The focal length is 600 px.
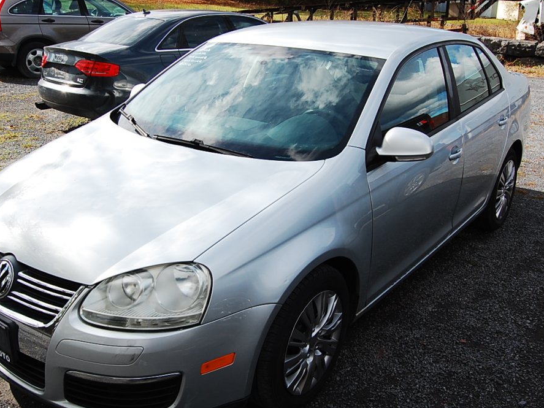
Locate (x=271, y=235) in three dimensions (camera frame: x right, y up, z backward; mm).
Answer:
(-3, -131, -2457)

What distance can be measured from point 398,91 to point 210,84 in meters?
1.13

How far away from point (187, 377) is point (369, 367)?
1265 mm

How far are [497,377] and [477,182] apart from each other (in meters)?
1.57

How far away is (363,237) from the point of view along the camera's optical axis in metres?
2.92

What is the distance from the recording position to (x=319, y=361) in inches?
111

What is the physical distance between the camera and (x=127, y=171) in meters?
2.92

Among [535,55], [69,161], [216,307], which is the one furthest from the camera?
[535,55]

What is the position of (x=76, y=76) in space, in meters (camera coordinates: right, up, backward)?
(-2.40, 1.56, -7.17)

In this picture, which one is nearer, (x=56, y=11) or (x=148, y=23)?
(x=148, y=23)

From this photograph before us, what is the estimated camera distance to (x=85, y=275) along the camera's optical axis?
7.40 ft

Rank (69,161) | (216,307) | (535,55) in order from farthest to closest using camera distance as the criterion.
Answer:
1. (535,55)
2. (69,161)
3. (216,307)

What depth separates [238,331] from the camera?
2299 mm

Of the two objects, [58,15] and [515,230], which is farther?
[58,15]

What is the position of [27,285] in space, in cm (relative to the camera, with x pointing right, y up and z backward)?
(-98, -33, -233)

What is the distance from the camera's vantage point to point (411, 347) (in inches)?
133

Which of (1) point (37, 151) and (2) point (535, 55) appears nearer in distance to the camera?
(1) point (37, 151)

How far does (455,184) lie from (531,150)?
4.38 m

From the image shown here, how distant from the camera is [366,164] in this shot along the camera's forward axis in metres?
3.00

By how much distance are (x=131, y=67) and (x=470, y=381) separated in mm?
5617

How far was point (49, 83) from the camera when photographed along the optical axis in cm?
738

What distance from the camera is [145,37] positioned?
7677 mm

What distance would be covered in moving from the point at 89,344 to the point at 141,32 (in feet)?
20.8
